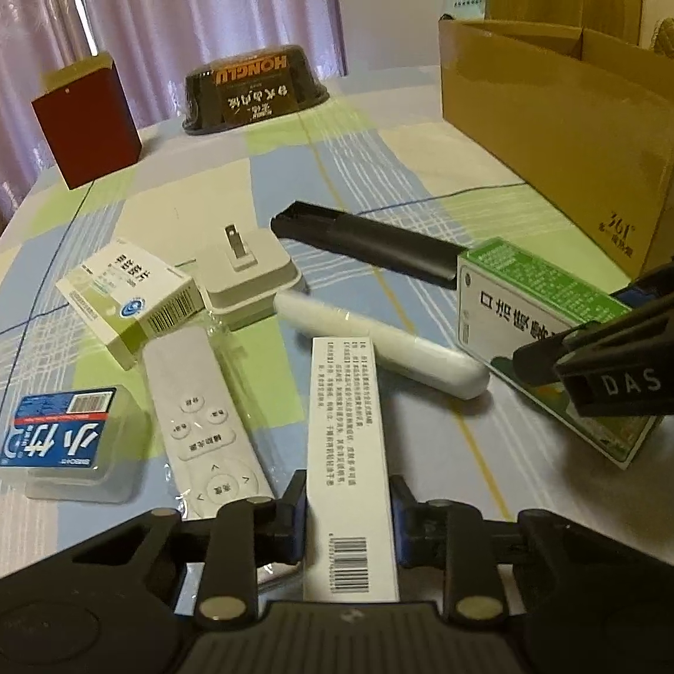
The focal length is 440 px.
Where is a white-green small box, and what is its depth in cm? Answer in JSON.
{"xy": [125, 293], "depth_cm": 26.2}
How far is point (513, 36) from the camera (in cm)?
37.0
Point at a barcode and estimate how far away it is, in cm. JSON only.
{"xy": [347, 551], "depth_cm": 11.6}
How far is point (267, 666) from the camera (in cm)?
4.8
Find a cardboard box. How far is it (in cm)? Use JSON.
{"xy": [641, 147], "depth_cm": 19.6}
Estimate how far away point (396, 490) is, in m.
0.133
